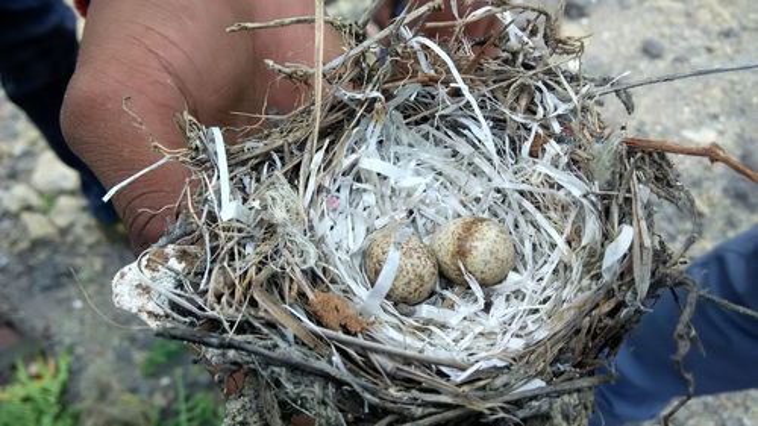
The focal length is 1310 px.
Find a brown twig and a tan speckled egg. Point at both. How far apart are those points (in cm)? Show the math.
Brown twig: pixel (281, 23), depth ≈ 28.7 cm
Tan speckled egg: pixel (475, 250), depth ≈ 29.3 cm
Difference in the image plane ≈ 6.6 cm
Depth difference = 29.3 - 28.7 = 0.6 cm
Distance = sqrt(difference in the image plane^2 + depth difference^2) = sqrt(6.6^2 + 0.6^2) = 6.6 cm
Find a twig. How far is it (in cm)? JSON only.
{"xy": [256, 352], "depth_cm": 25.0}
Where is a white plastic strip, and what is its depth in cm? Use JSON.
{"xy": [464, 91], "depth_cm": 29.9}
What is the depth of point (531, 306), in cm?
28.7
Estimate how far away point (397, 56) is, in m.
0.301
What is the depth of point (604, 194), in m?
0.287
